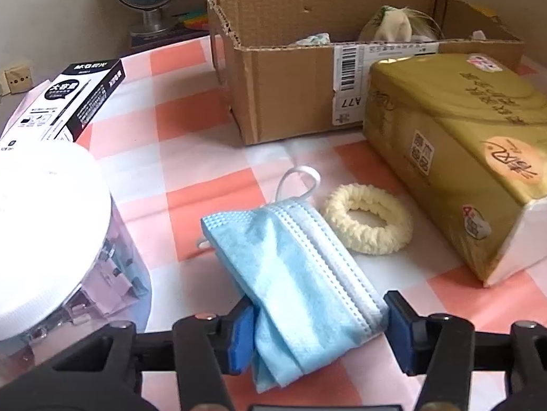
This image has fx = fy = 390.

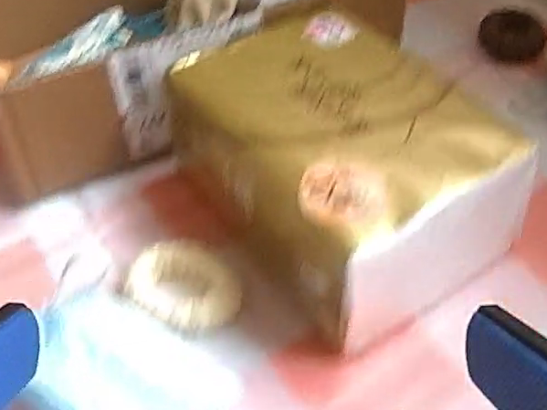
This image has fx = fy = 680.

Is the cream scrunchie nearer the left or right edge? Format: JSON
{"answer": "left"}
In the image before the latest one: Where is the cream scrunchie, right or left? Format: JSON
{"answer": "right"}
